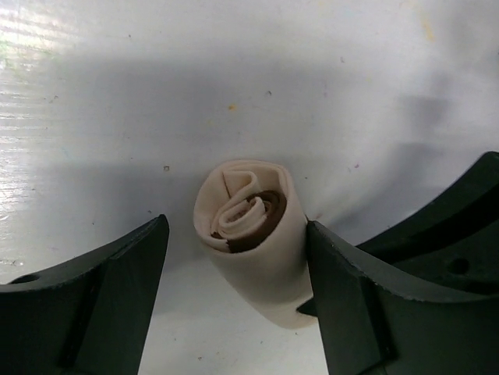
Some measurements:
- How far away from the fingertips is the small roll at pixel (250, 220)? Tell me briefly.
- Measured from the fingertips, the small roll at pixel (250, 220) is 1.4 cm away.
